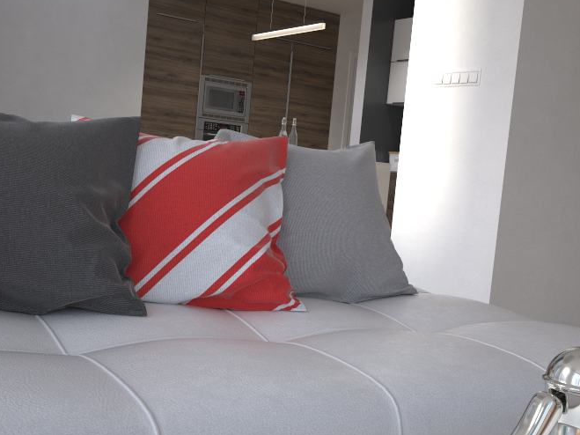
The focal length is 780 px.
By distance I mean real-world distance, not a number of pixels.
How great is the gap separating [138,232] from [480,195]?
7.74ft

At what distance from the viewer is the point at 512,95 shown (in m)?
3.55

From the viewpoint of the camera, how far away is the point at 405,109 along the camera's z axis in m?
4.17

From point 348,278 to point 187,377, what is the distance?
89 centimetres

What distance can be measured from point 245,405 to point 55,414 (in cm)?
26

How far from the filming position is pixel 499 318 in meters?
1.97

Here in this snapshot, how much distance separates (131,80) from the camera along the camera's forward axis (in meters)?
7.57

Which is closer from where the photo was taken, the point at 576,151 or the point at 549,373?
the point at 549,373

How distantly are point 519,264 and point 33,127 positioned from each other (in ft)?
8.74

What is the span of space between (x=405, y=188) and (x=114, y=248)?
108 inches

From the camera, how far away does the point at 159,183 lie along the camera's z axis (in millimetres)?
1732

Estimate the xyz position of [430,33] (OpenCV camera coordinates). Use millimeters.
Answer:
(726, -949, 4030)

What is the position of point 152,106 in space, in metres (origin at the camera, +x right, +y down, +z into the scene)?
(-1.34, -1.07, 7.71)

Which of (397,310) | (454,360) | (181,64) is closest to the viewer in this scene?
(454,360)

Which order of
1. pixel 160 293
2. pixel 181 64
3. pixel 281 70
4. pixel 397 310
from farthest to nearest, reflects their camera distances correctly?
pixel 281 70, pixel 181 64, pixel 397 310, pixel 160 293

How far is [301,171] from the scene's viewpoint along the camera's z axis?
2.01 metres

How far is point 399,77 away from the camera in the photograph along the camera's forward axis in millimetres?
7406

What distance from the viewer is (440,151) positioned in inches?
155

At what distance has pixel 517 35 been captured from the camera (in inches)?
139

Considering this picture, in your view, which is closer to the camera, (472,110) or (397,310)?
(397,310)

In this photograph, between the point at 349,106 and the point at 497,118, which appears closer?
the point at 497,118

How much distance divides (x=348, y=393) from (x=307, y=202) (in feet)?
2.64

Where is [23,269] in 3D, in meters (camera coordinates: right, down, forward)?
(-0.50, 0.10, 1.48)
